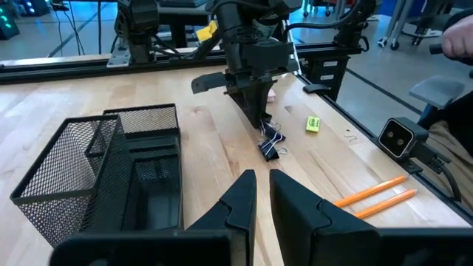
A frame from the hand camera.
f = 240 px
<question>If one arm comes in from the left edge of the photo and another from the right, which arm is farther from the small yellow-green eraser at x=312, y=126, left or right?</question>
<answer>Left.</answer>
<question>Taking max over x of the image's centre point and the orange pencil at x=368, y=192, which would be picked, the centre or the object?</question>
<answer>The object.</answer>
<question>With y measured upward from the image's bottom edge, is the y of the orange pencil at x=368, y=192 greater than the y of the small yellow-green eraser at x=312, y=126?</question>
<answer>No.</answer>
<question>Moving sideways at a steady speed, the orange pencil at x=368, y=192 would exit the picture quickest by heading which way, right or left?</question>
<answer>Right.</answer>
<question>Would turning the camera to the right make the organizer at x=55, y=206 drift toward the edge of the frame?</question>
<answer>Yes.</answer>
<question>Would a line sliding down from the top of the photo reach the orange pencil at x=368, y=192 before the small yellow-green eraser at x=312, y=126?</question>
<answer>No.</answer>
